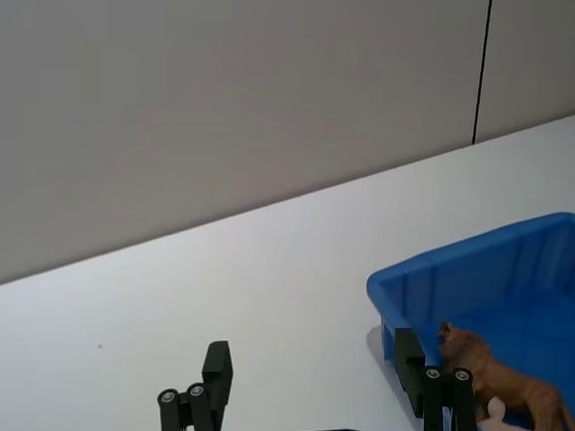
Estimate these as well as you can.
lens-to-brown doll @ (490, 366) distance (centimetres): 25.2
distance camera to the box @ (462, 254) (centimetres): 28.3
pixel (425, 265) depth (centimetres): 27.8
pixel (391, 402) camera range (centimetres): 28.2
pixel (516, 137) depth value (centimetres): 55.5
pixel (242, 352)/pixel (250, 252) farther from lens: pixel (250, 252)
